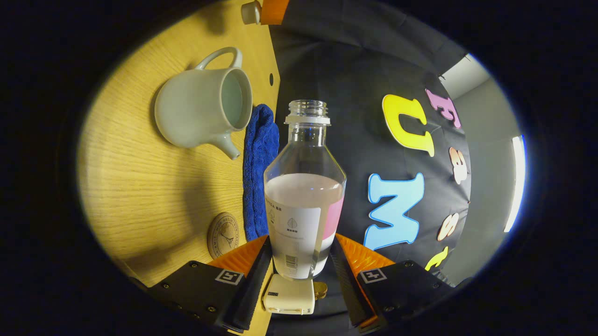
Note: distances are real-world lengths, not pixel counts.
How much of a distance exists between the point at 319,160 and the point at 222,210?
0.647ft

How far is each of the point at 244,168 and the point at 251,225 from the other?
13.6 cm

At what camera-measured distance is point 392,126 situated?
559 mm

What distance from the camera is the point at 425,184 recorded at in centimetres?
53.9

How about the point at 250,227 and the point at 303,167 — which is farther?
the point at 250,227

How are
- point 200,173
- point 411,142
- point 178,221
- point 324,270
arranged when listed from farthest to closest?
point 411,142 → point 324,270 → point 200,173 → point 178,221

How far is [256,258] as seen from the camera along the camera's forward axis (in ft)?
0.291

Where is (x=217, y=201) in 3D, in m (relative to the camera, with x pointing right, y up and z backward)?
(-0.124, -0.051, -0.197)

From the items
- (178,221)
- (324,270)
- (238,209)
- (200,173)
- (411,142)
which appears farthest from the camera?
(411,142)

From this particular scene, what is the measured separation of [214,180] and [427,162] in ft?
2.802

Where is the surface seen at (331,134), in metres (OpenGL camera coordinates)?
(0.127, 0.168, -0.561)

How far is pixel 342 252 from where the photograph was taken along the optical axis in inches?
3.75

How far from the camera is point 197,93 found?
0.240ft

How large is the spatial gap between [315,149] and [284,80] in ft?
2.313

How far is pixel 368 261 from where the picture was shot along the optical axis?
7.7cm

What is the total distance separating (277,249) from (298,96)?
658 millimetres

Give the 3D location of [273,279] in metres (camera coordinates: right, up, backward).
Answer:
(-0.094, -0.430, -0.391)

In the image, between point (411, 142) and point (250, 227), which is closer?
point (250, 227)

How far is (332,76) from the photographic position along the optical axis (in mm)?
587

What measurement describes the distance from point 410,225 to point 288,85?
94.2 cm

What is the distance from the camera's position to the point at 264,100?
16.33 inches

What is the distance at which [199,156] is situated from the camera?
15.9 centimetres

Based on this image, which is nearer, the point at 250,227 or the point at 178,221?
the point at 178,221
